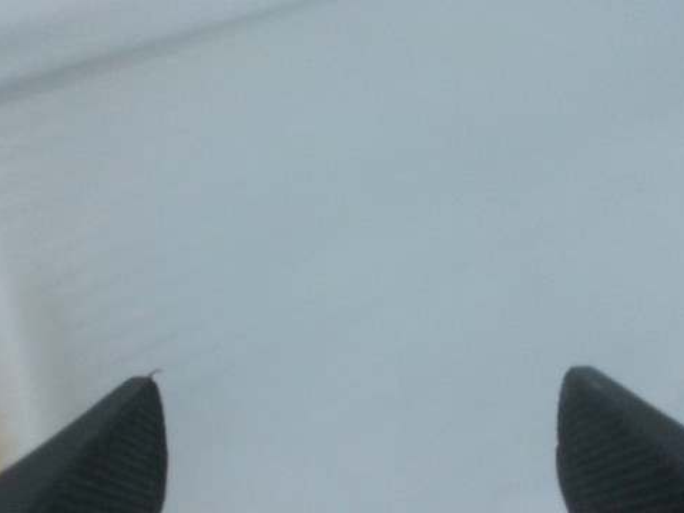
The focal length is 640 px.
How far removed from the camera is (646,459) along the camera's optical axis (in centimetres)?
8.7

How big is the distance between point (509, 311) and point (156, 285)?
232 mm

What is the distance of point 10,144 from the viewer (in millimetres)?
427

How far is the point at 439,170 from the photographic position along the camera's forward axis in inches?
18.27

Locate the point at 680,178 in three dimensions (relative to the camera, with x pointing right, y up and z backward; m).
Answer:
(0.255, 0.059, -0.488)

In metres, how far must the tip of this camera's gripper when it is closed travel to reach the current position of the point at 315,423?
0.285

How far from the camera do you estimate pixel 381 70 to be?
0.485 meters

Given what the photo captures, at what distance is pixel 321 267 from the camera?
0.427 metres

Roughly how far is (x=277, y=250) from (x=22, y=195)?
166 millimetres

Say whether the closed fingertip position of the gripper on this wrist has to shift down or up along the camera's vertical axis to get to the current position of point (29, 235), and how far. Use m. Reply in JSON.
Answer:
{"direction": "up", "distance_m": 0.042}

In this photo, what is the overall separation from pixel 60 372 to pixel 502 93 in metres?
0.363

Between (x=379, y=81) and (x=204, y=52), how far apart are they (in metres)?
0.129

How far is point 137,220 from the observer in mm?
422

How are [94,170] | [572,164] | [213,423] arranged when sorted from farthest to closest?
1. [572,164]
2. [94,170]
3. [213,423]

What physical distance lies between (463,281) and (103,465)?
364 millimetres

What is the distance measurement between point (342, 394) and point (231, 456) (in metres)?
0.076

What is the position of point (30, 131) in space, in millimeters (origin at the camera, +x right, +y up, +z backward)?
(-207, 83, -432)

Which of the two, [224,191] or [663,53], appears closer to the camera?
[224,191]

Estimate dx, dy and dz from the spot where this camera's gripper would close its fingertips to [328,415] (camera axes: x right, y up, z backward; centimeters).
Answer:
(-1.3, -6.9, -27.7)

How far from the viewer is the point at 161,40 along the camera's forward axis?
0.455 meters

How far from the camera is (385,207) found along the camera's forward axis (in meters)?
0.448

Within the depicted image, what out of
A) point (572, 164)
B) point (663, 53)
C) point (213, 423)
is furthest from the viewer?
point (663, 53)

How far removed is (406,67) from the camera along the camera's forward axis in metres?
0.489

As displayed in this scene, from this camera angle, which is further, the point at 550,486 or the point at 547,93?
the point at 547,93

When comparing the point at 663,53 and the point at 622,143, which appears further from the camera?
the point at 663,53

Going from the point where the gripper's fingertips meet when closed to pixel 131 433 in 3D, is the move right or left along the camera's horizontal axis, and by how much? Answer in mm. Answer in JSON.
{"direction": "left", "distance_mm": 38}

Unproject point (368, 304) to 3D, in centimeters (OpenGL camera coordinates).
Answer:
(1.7, -3.1, -42.3)
